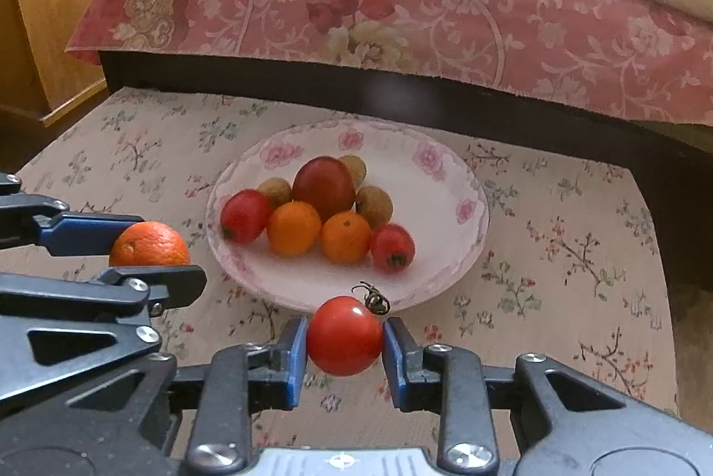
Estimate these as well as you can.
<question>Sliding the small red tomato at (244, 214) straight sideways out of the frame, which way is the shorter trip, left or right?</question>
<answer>left</answer>
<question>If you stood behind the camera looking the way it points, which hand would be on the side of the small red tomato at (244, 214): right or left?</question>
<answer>left</answer>
